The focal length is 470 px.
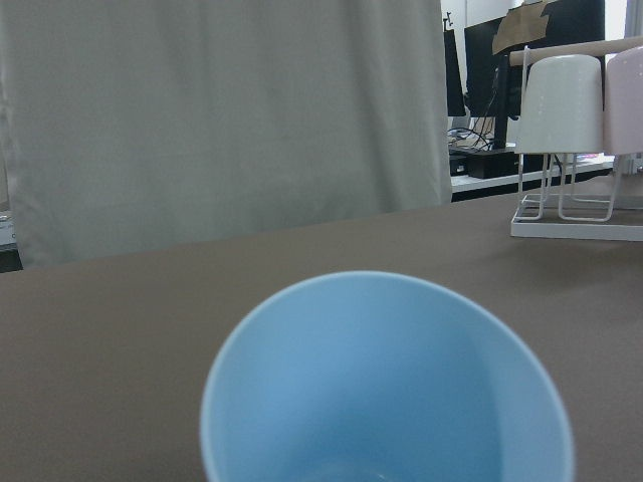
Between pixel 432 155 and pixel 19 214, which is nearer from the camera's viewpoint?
pixel 19 214

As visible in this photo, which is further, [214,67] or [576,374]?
[214,67]

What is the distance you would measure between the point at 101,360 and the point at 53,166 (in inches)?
34.20

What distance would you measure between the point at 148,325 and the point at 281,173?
811 mm

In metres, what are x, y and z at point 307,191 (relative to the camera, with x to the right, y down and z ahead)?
(-0.034, -0.129, 1.144)

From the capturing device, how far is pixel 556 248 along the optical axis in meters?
0.418

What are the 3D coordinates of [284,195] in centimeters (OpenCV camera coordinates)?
(-9.0, -11.8, 113.3)

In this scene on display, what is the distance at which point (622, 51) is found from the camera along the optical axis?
0.382m

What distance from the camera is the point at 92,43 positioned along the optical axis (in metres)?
0.978

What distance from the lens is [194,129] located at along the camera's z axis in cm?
105.8

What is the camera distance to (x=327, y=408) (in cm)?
18.0

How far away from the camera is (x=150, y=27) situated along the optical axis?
3.271 ft

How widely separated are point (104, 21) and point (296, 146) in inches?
18.86

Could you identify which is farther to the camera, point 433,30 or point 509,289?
point 433,30

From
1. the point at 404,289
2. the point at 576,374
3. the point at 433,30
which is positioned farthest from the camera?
the point at 433,30

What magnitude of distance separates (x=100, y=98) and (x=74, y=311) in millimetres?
769

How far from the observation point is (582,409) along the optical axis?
211 millimetres

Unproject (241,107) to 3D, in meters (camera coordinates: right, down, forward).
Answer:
(-0.184, -0.312, 1.072)

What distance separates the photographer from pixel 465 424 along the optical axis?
161 mm

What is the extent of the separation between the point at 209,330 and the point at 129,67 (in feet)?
2.865

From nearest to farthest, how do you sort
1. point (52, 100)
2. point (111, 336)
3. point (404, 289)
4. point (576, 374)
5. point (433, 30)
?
point (404, 289) < point (576, 374) < point (111, 336) < point (52, 100) < point (433, 30)

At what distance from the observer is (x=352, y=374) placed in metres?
0.177

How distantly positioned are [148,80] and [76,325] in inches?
31.67
